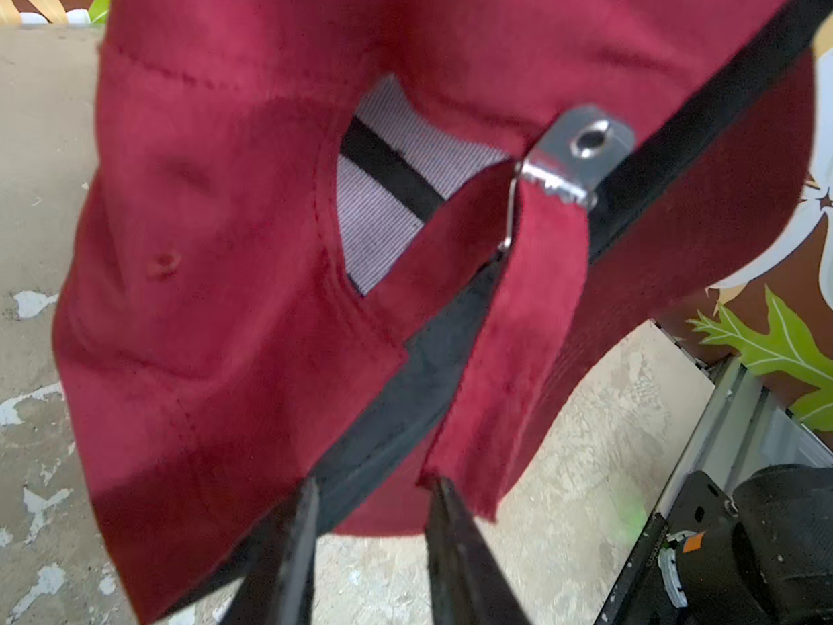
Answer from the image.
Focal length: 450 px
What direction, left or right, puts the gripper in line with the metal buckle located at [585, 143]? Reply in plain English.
With the gripper as reference, the metal buckle located at [585, 143] sits to the right.
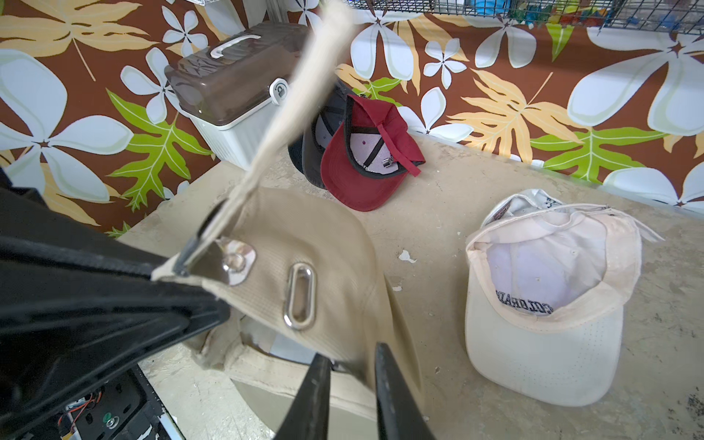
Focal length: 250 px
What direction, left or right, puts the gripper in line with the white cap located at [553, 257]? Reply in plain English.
With the gripper as reference, the white cap located at [553, 257] sits to the right.
